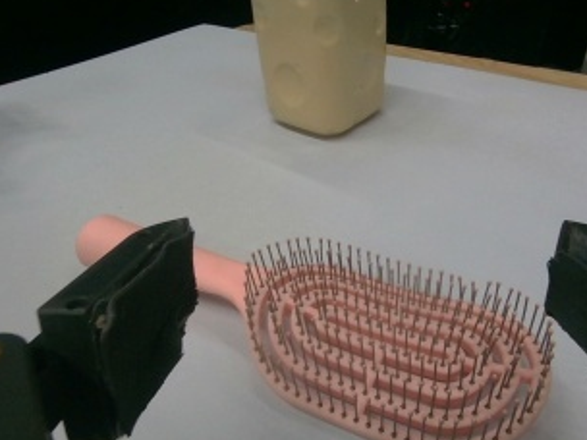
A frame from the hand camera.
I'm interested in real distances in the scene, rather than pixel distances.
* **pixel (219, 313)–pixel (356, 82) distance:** 201 millimeters
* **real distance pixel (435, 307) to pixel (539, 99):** 284 millimeters
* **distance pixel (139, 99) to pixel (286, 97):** 192 millimeters
